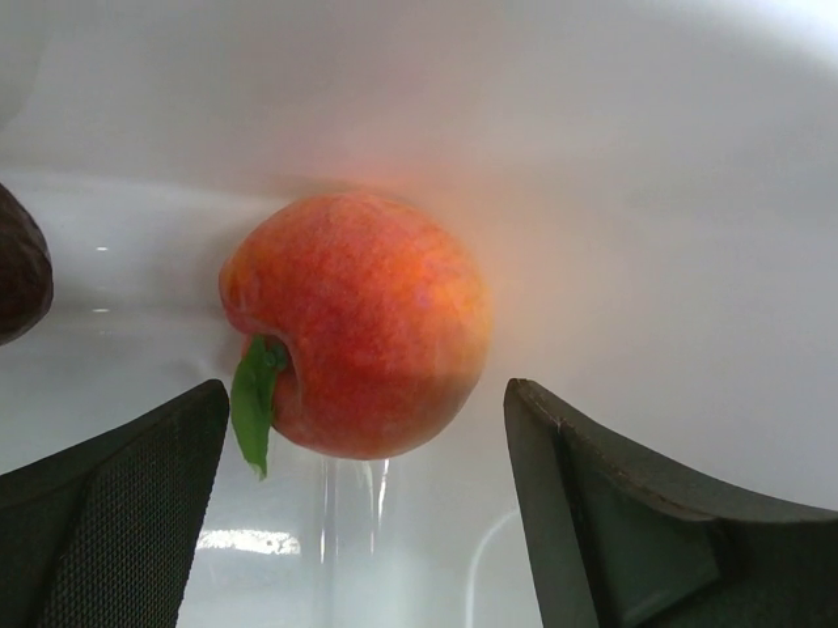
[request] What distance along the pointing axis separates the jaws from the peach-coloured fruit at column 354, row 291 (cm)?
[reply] around 1 cm
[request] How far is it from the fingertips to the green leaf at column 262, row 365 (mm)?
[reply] around 28 mm
